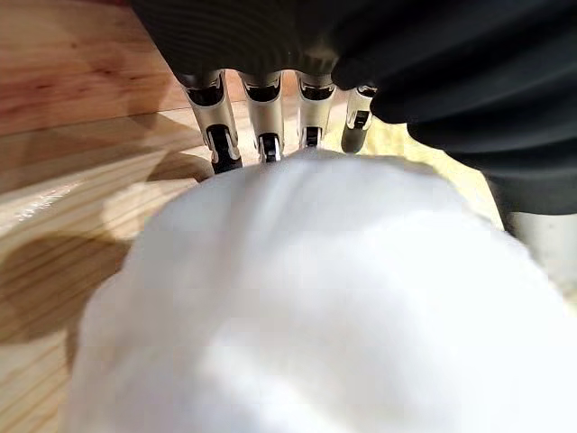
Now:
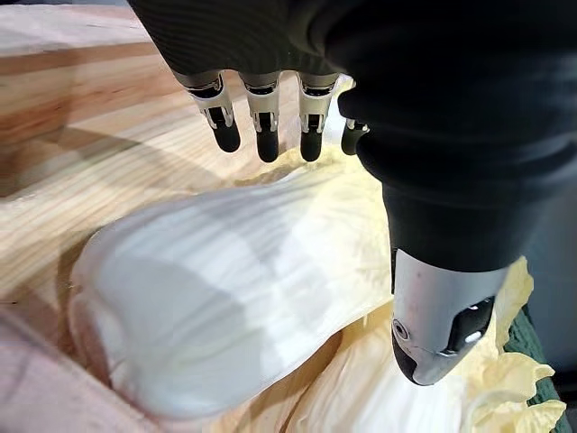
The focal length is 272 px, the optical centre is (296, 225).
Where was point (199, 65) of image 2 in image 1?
on the gripper
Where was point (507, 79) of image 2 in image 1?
on the gripper
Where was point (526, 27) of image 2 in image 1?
on the gripper
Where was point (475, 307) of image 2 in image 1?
on the gripper
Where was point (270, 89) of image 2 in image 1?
on the gripper
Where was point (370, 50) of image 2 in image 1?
on the gripper
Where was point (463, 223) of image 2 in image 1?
on the gripper
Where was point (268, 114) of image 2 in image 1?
on the gripper
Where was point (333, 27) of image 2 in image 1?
on the gripper
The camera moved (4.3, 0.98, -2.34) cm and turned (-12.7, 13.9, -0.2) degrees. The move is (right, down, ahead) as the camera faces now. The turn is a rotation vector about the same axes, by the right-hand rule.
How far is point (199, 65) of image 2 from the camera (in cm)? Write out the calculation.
Match in image 1: it moves with the camera, so can't triangulate
Estimated depth ≈ 8.5 cm
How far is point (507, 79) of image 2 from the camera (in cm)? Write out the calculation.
Match in image 1: it moves with the camera, so can't triangulate
Estimated depth ≈ 4.1 cm
